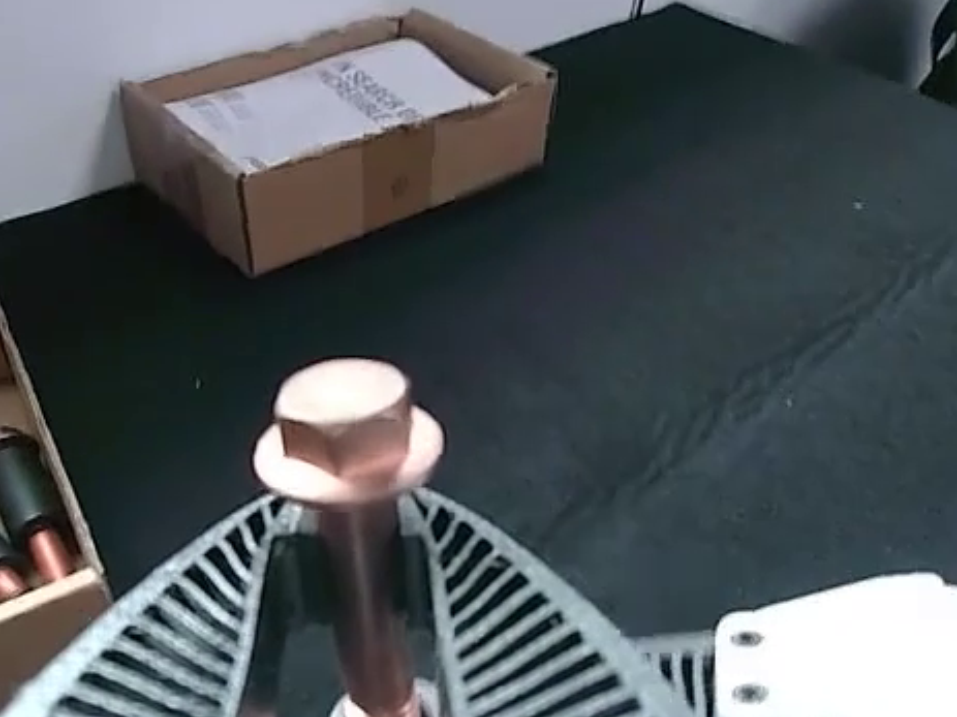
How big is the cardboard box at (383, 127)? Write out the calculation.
Actual span ≈ 23.2 cm
Endpoints: (150, 189), (554, 83)
Span in pixels = √((554 − 150)² + (189 − 83)²) = 418 px
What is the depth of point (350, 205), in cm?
46.7
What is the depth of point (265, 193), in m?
0.43
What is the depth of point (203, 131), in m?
0.47
